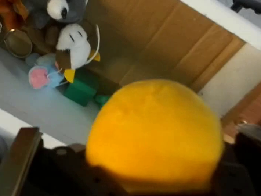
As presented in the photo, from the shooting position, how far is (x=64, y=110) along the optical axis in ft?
0.87

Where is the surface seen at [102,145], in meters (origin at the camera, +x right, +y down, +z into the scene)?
(-0.011, 0.018, 0.105)

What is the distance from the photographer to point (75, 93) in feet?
0.92

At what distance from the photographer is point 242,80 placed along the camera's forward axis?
0.741ft

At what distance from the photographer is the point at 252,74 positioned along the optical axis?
220mm

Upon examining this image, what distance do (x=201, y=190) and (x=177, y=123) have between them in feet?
0.08

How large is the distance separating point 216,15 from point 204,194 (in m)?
0.15

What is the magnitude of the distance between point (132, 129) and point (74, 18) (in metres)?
0.18

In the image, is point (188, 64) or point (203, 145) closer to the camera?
point (203, 145)

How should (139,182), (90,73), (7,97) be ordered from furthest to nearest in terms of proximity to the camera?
(90,73)
(7,97)
(139,182)

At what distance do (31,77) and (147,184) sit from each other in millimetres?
189

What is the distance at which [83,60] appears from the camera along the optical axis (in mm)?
256

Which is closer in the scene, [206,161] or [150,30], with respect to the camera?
[206,161]

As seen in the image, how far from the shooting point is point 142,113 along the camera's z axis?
4.18 inches

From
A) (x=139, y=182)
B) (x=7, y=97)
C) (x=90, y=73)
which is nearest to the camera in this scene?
(x=139, y=182)

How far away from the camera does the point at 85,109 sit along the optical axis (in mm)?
286

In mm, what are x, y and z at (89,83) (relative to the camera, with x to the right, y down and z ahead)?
(-43, -15, 279)

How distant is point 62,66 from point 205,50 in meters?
0.14

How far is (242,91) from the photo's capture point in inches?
8.76

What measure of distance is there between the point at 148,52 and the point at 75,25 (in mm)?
77

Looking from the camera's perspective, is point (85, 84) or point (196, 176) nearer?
point (196, 176)

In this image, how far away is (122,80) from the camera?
0.963 feet

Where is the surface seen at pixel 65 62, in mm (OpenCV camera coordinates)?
(-61, -33, 248)
